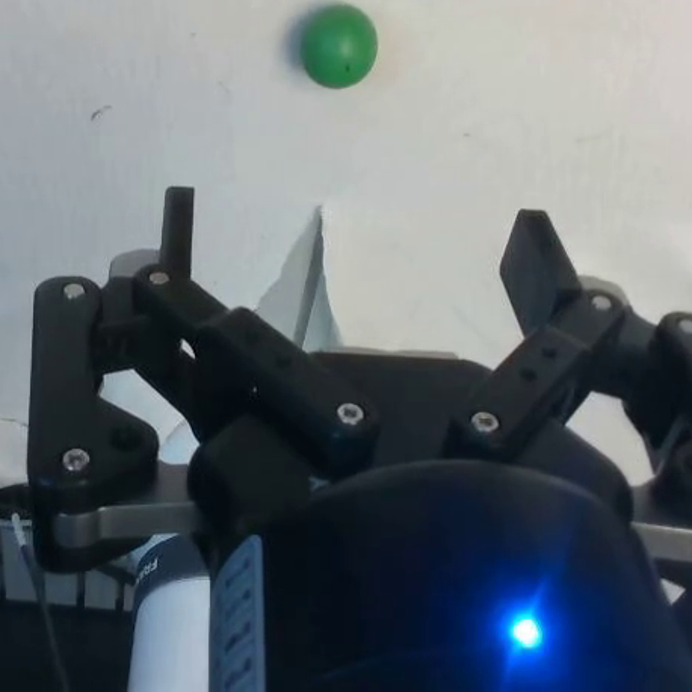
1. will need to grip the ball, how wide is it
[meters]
0.040 metres.
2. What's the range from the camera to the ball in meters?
0.487 metres.
